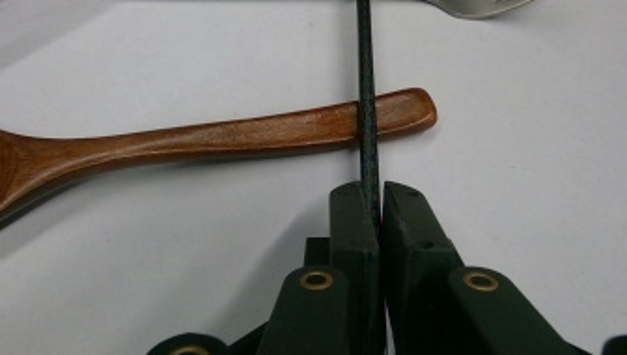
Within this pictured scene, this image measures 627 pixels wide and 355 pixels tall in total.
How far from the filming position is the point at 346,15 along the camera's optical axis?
161 mm

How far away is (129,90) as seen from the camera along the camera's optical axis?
13.4 cm

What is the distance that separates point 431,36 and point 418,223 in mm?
107

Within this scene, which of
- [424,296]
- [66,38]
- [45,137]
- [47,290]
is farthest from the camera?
[66,38]

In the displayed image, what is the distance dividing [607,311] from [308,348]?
102mm

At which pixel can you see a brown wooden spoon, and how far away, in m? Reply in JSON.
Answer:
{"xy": [174, 139], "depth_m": 0.115}

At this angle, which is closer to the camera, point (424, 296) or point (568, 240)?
point (424, 296)

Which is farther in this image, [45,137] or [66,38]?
[66,38]

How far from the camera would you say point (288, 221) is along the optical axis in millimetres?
115

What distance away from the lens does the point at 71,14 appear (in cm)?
14.9

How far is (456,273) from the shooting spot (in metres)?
0.067

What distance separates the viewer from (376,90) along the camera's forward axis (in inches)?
5.62

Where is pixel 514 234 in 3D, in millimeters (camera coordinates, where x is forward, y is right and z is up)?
(118, 61, -17)

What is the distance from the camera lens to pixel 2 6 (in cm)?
14.8

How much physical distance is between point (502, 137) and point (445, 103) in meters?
0.023

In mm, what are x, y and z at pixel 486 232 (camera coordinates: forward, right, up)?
(118, 52, -16)

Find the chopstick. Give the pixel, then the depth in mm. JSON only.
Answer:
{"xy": [364, 79], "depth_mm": 135}

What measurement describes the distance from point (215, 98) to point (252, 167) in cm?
2.9

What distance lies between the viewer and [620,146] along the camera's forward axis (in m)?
0.139
